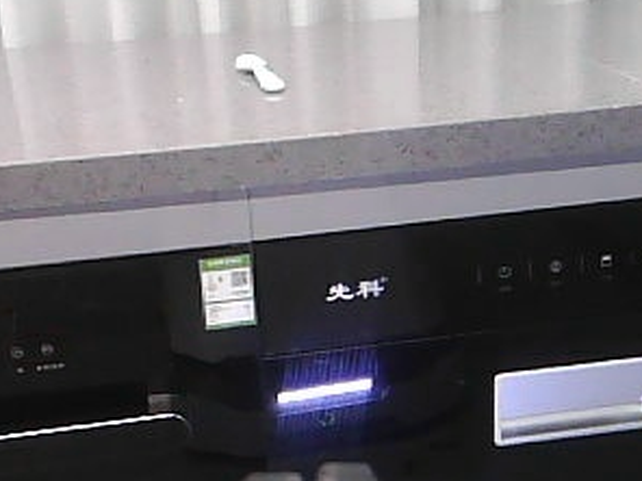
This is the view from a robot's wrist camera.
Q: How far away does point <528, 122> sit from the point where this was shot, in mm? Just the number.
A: 897
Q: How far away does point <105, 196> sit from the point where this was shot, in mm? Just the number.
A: 863
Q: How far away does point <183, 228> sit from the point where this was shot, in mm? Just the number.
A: 892
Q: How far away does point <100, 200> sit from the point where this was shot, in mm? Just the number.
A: 864
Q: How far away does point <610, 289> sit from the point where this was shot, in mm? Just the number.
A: 984
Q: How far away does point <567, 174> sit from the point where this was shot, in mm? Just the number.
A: 932
